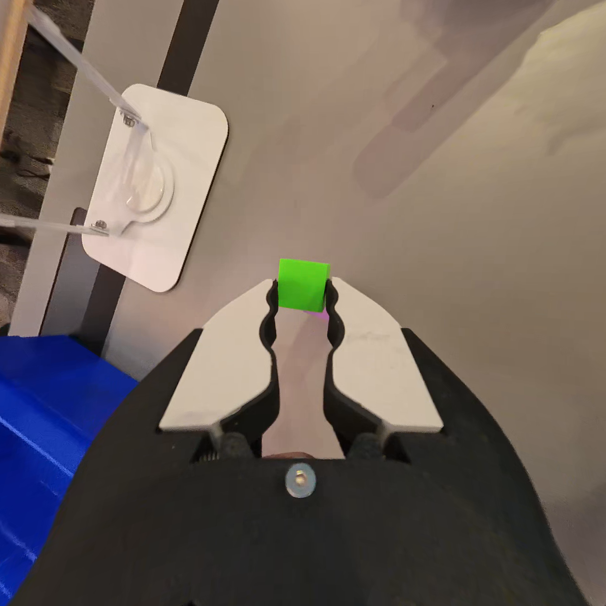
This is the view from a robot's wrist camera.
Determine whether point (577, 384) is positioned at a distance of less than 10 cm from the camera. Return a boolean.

False

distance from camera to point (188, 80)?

29.8 cm.

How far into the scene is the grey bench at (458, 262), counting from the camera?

23.2 cm.

